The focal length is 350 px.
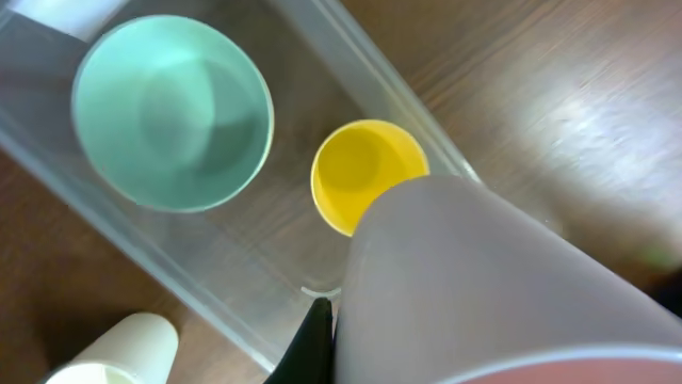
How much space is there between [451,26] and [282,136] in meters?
0.17

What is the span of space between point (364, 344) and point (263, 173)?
0.25m

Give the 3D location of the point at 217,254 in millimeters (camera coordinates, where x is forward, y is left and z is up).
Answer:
(313, 113, -55)

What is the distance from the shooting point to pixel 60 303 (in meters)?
0.31

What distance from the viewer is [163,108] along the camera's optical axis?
25.7 cm

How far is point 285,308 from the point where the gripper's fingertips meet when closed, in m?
0.25

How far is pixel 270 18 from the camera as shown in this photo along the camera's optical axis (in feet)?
0.90

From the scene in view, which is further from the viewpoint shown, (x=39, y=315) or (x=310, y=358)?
(x=39, y=315)

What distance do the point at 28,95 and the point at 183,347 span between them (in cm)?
25.2

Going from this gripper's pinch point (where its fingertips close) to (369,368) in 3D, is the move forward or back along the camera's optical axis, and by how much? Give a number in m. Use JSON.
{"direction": "back", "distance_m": 0.037}

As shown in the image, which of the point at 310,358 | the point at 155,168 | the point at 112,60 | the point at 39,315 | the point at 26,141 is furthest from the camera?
the point at 39,315

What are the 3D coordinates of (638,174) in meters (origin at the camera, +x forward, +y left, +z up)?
(0.330, -0.285, 0.018)

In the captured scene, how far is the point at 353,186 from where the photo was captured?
29.9 cm

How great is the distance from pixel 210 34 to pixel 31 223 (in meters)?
0.23

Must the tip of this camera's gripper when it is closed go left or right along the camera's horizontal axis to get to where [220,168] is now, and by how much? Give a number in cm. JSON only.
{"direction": "left", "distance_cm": 9.2}

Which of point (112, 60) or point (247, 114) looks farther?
point (247, 114)

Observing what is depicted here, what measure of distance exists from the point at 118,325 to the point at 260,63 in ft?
0.83

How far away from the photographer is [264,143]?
24.0 cm

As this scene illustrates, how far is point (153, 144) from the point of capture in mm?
258

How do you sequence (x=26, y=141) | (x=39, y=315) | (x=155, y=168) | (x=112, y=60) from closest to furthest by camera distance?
(x=112, y=60) < (x=155, y=168) < (x=26, y=141) < (x=39, y=315)

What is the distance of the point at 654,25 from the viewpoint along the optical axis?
300 millimetres

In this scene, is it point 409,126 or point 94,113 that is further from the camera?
point 409,126

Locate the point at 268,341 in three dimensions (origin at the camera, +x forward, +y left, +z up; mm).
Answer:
(336, 73, -145)

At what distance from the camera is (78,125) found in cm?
21.1

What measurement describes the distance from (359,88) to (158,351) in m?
0.27

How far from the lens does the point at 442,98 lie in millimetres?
300

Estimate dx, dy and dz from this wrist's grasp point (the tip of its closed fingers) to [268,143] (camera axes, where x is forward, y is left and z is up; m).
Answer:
(0.139, 0.050, 0.067)
